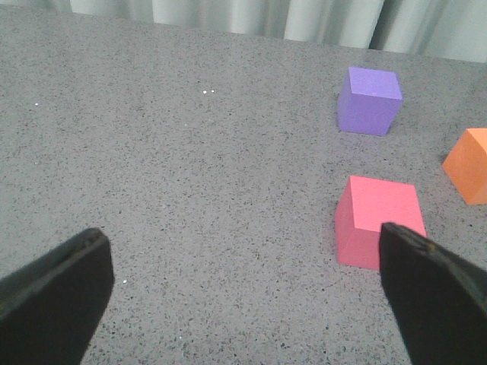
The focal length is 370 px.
**Width across the purple cube @ (370, 96), please.**
Best guess: 7.7 centimeters.

**Which one is less deep in the scene, the orange cube @ (466, 163) or the red-pink cube @ (370, 201)?**
The red-pink cube is in front.

**Roughly how far is the orange cube @ (466, 163) from the red-pink cube @ (370, 201) in the actual scene?**
Estimated: 16.0 centimeters.

